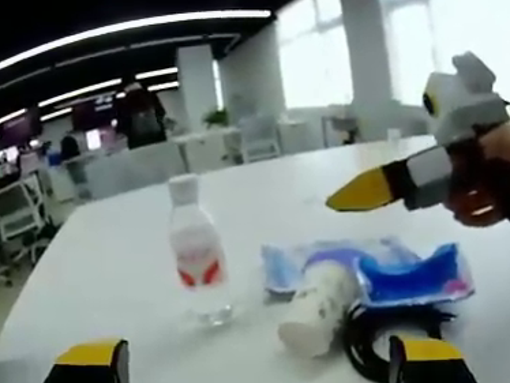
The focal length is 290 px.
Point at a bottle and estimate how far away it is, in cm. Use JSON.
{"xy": [195, 240], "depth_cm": 28.8}
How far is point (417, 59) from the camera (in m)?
2.121
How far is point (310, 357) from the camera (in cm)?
26.4
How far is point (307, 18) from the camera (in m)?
3.356
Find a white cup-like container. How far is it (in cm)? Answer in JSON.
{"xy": [322, 301], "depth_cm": 26.0}
